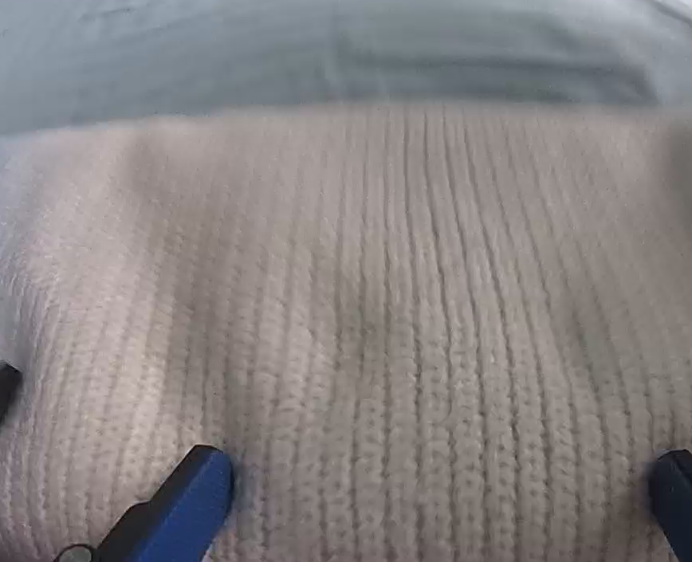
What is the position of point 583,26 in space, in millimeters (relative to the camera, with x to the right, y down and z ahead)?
(138, -164, 252)

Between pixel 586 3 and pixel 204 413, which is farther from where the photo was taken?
pixel 586 3

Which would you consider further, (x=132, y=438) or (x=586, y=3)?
(x=586, y=3)

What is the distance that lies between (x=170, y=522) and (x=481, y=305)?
0.281 feet

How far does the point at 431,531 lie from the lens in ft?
0.290

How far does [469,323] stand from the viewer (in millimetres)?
114

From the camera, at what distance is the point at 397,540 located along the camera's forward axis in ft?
0.292

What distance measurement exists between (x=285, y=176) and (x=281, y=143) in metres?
0.018

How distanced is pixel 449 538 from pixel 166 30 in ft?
1.011

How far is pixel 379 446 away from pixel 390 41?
0.214 meters

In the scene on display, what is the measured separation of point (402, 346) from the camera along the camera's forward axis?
0.112m

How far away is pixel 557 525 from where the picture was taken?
8.5 centimetres

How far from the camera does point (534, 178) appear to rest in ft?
0.474

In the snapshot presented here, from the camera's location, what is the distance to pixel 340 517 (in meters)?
0.093

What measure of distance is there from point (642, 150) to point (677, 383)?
0.094 metres

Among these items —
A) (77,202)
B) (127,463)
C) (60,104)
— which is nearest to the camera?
(127,463)

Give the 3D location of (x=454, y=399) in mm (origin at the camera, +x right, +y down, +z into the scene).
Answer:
(23, 26, 102)

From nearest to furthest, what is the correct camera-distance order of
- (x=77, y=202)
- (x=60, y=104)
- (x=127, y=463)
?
(x=127, y=463), (x=77, y=202), (x=60, y=104)

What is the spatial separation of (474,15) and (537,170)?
163 millimetres

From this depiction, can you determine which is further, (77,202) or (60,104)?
(60,104)

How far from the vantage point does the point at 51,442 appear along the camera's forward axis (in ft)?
0.326

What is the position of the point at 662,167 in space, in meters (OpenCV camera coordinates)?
(0.107, -0.042, 0.142)

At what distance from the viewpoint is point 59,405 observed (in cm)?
10.5
